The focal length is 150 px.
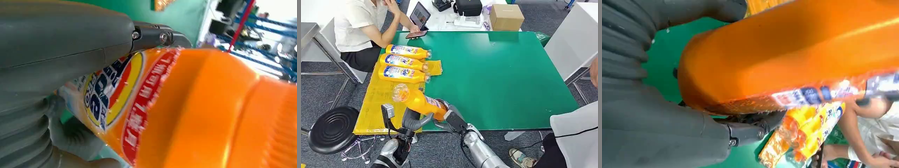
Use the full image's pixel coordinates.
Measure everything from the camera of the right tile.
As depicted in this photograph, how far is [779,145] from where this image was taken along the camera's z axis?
0.450 metres

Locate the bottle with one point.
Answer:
[794, 52]
